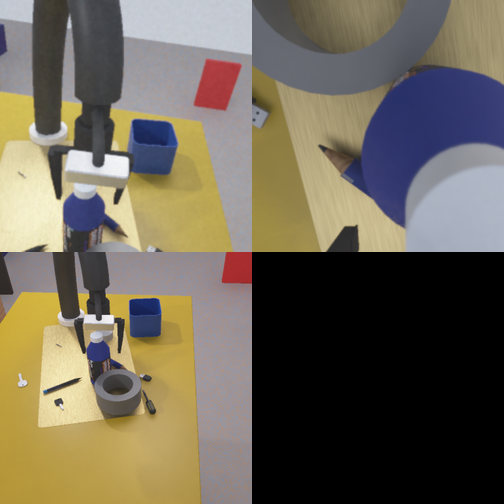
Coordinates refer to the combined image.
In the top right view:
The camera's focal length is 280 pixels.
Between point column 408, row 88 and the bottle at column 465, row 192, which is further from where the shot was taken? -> Point column 408, row 88.
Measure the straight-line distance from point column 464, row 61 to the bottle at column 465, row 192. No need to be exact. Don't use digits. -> Fifteen centimetres.
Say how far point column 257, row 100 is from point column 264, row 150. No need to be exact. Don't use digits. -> Three centimetres.
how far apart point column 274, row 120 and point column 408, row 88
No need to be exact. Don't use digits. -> Fourteen centimetres.
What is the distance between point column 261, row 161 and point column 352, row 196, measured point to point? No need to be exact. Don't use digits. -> Seven centimetres.
